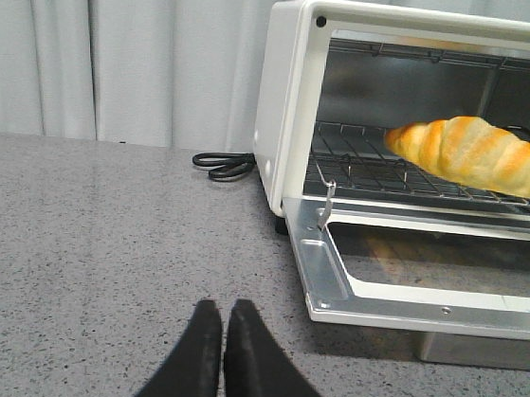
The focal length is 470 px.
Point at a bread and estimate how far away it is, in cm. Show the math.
Position in the image: (464, 151)
Edges: (453, 181), (469, 117)
Apparent size = sqrt((469 - 453)^2 + (181 - 117)^2) = 66 px
Real size: about 5.5 cm
Distance = focal length * real size / apparent size = 470 * 5.5 / 66 = 39.2 cm
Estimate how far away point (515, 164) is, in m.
0.363
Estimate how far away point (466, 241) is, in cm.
46.5
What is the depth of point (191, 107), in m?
0.673
